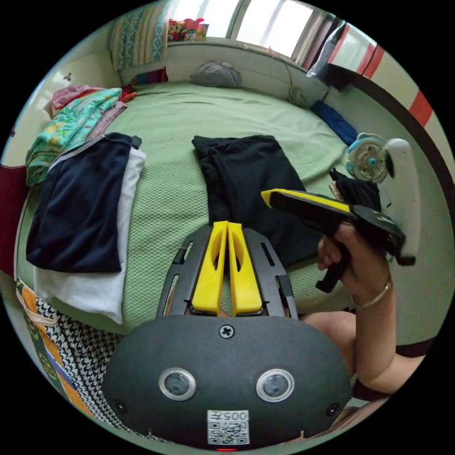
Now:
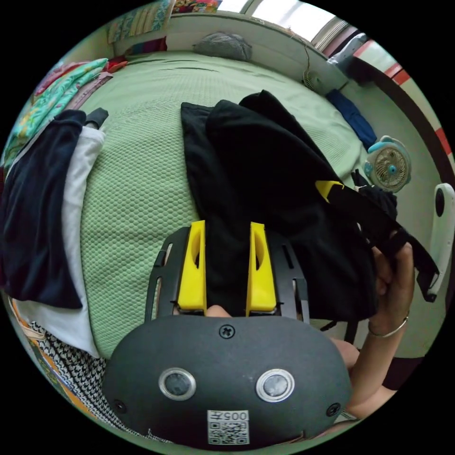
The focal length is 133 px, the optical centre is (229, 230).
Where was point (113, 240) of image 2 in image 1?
[156, 219]
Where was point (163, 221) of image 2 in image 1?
[191, 207]
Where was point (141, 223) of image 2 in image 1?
[177, 209]
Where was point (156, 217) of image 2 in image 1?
[186, 205]
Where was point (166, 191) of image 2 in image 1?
[192, 190]
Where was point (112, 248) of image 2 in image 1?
[155, 224]
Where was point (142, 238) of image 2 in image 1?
[178, 217]
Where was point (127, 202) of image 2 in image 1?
[167, 197]
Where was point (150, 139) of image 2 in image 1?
[178, 160]
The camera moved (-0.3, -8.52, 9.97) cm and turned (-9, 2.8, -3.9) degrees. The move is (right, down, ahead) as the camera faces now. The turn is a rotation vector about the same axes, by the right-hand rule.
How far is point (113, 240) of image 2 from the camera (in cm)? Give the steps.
In image 1: (156, 219)
Lens distortion: too large to triangulate
Depth by eye ~ 13.8 cm
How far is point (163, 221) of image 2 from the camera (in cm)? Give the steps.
In image 1: (191, 207)
Lens distortion: small
Corrected for the turn = (191, 207) rotated by (9, -2.8, 3.9) degrees = (185, 181)
Parallax in y = 181 - 221 = -40 px
Pixels from centre = 181 - 230 = -49 px
Depth = (focal length * move down - pixels from centre * move ahead) / parallax = (133 * (-8.52) - (-49) * 9.97) / (-40) = (-1133.16 - (-488.53)) / (-40) = -644.63 / (-40) = 16.1 cm
